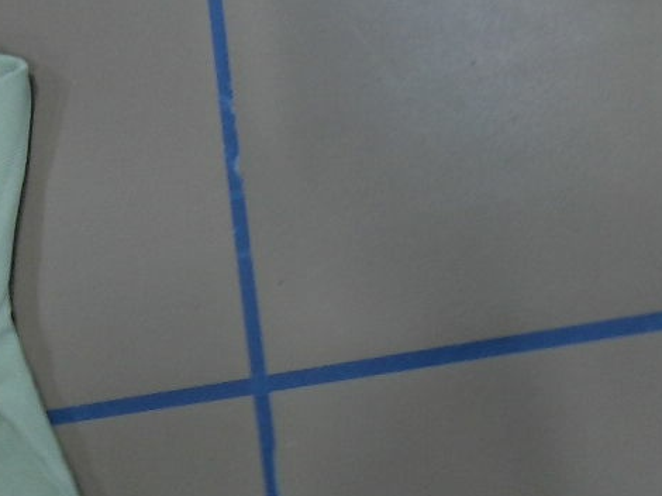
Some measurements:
How big is the depth gap between pixel (62, 126) and pixel (314, 469)?
A) 165 millimetres B) 342 millimetres C) 80 millimetres
C) 80 millimetres
Say the depth of pixel (168, 298).
A) 101 millimetres B) 256 millimetres C) 161 millimetres D) 407 millimetres
D) 407 millimetres
Estimate how far from the lens pixel (266, 492) is.
A) 251 millimetres B) 372 millimetres
B) 372 millimetres
Estimate the camera's range to pixel (107, 350).
A) 411 millimetres B) 242 millimetres C) 700 millimetres
A) 411 millimetres
